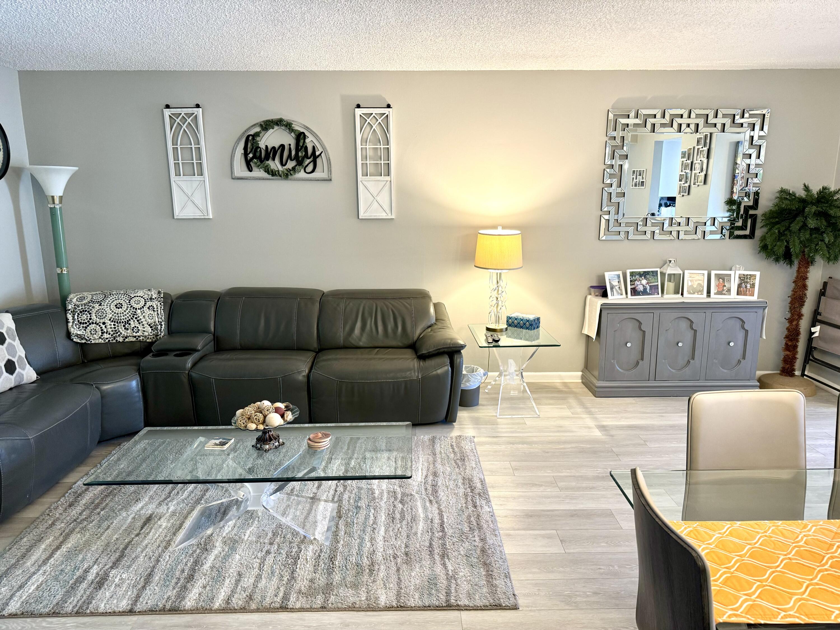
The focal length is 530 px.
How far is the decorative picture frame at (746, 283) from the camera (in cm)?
423.4
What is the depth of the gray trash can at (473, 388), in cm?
392.0
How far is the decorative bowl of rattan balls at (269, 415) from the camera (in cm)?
246.5
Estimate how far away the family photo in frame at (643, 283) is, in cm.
424.2
